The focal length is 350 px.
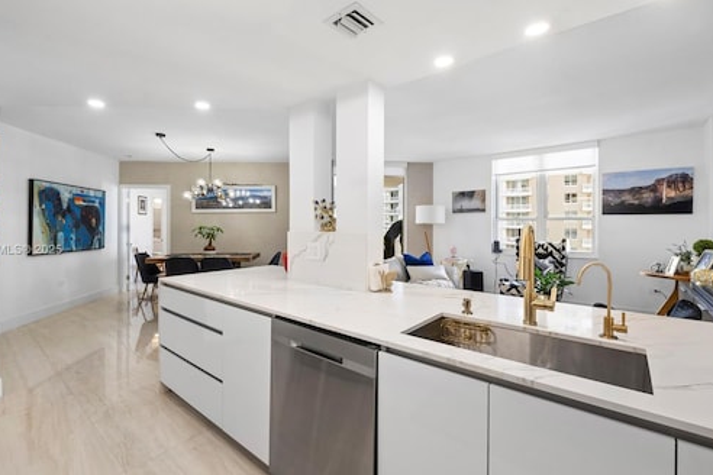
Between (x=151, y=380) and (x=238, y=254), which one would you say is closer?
(x=151, y=380)

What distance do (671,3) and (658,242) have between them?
3811 mm

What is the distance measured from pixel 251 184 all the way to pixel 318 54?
4.96 m

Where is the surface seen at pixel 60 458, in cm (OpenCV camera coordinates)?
(-159, 118, 176)

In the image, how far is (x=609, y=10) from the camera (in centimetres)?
159

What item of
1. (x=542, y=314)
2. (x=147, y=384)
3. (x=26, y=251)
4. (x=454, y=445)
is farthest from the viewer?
(x=26, y=251)

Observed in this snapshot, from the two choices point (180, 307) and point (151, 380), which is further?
point (151, 380)

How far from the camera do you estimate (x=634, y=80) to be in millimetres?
3070

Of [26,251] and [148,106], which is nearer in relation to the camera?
[148,106]

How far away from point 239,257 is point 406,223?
10.2ft

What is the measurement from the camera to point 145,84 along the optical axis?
2.30 meters

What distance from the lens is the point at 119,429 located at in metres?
2.03

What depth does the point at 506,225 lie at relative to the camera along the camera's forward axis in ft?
20.2

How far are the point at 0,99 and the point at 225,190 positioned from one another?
4.11 metres

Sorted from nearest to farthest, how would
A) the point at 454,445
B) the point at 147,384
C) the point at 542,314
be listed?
the point at 454,445
the point at 542,314
the point at 147,384

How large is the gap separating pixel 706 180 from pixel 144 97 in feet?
19.9

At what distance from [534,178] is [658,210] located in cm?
164

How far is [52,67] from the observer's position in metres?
2.01

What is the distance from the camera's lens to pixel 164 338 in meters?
2.42

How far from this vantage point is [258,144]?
512cm

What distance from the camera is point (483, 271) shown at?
20.6 feet

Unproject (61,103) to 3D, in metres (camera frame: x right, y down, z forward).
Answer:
(-2.25, -1.01, 2.61)

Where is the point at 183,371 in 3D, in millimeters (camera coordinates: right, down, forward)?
(-1137, 877, 2212)
